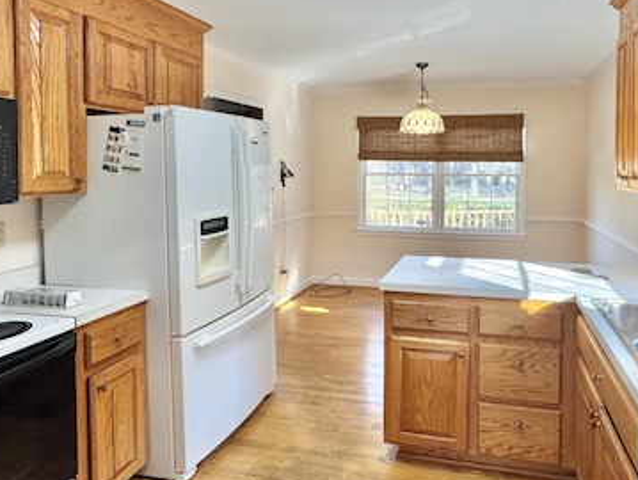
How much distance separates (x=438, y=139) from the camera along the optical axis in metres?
5.04

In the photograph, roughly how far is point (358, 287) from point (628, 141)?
149 inches

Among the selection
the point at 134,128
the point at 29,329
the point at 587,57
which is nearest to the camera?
the point at 29,329

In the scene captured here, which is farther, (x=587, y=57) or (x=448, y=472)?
(x=587, y=57)

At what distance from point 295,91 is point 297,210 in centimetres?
126

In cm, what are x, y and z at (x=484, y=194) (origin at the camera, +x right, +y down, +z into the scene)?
(181, -50, 509)

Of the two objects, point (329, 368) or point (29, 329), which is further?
point (329, 368)

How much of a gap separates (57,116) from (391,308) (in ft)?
5.42

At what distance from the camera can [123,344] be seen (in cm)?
231

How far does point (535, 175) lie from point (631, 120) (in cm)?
294

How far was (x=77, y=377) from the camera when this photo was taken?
211cm

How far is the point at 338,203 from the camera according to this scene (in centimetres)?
563

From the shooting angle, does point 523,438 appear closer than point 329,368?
Yes

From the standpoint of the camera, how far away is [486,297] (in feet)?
7.01

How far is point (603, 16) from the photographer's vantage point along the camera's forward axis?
2.47 metres

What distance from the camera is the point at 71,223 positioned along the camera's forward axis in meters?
2.46

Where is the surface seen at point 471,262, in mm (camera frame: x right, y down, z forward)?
(874, 119, 2701)

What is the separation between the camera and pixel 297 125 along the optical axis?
5.21 m

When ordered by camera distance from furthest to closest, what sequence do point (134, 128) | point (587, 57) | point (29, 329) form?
point (587, 57) > point (134, 128) > point (29, 329)

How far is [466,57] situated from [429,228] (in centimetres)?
214

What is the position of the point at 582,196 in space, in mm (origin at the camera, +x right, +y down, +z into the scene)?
(2719, -444, 4673)

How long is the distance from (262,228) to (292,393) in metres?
1.09

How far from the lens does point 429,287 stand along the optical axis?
2221 mm
